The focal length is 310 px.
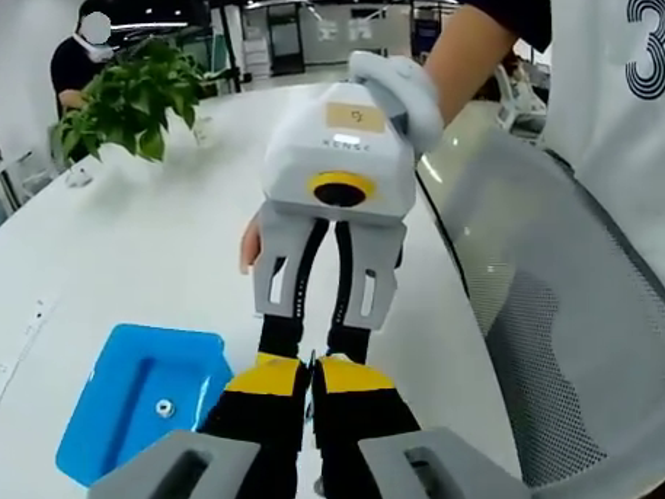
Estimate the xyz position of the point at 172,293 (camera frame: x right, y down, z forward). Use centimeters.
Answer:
(-20.2, 5.9, 35.1)

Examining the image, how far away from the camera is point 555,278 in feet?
0.86

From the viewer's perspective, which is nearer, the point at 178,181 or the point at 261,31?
the point at 178,181

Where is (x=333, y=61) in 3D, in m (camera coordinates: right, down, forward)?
(0.096, -3.931, 5.617)

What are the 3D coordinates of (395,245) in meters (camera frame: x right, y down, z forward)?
(0.036, -0.002, 0.176)

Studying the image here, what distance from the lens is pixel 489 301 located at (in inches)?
13.10

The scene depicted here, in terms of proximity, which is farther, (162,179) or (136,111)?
(162,179)

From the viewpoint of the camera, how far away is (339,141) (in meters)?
0.12

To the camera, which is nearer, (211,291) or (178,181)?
(211,291)

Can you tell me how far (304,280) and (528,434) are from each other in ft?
0.83

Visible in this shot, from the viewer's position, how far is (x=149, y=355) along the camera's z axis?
0.874 feet

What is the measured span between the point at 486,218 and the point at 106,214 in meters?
0.70

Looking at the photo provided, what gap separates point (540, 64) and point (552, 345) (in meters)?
5.76

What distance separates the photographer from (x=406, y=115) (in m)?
0.13

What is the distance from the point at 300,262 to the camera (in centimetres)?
17.4

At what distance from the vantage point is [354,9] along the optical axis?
16.053 ft

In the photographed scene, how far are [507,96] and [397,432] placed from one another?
2493 millimetres

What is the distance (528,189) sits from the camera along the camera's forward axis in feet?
1.01

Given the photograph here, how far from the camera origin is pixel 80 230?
1.583 ft

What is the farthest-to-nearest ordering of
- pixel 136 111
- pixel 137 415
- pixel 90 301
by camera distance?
1. pixel 136 111
2. pixel 90 301
3. pixel 137 415

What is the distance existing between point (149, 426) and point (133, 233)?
37.2 cm

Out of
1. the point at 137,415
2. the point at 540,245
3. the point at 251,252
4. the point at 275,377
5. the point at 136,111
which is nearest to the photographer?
the point at 275,377

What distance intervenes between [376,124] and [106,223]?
0.60m
